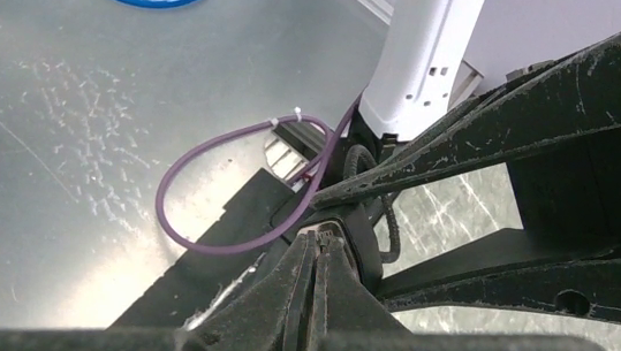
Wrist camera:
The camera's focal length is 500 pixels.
Along the viewing direction, how far away is pixel x=95, y=70, in millimetres? around 548 mm
So how far away from us is pixel x=501, y=33 in this picture, in millimetres? around 655 mm
how far away is pixel x=164, y=323 from the camera in this shot
[millimetres] around 446 mm
